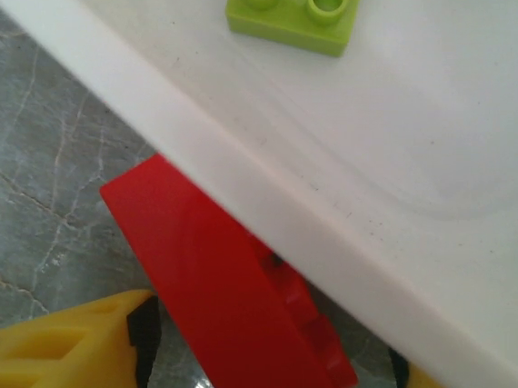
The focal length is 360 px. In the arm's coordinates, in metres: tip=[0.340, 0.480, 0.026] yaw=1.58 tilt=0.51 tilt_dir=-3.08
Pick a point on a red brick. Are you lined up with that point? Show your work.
Red brick: at (223, 285)
Where the gripper would land: (272, 306)
Offset right in the picture ≈ -0.008 m
Offset up in the picture ≈ 0.013 m
Picture right, in the arm's axes = (cos(yaw), sin(yaw)) = (cos(1.58), sin(1.58)) = (-0.009, 1.000)
Picture up, in the arm's axes = (-sin(yaw), cos(yaw)) = (-1.000, -0.009)
Move = offset right × picture right + offset up × picture up = -0.008 × (-0.009, 1.000) + 0.013 × (-1.000, -0.009) = (-0.013, -0.008) m
Goal = tip + move = (0.340, 0.480) + (-0.013, -0.008) = (0.327, 0.472) m
Length of the move = √((-0.013)² + (-0.008)²) = 0.015 m
Lined up (within 0.02 m)? 0.015 < 0.02, so yes
